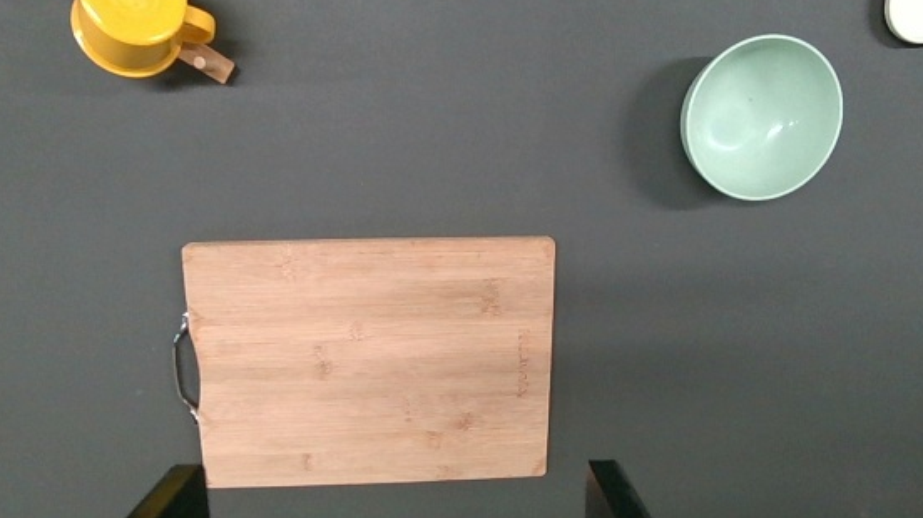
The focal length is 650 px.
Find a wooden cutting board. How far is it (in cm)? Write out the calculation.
Position in the image: (377, 360)
Edges: (200, 365), (549, 358)
Size in the image = sqrt((549 - 200)**2 + (365 - 358)**2) = 349 px
Actual size ~ 32.4 cm
Distance from the camera = focal length * actual size / size in the image = 650 * 32.4 / 349 = 60.3 cm
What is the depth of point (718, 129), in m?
0.582
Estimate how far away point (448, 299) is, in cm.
59.3
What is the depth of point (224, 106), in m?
0.555
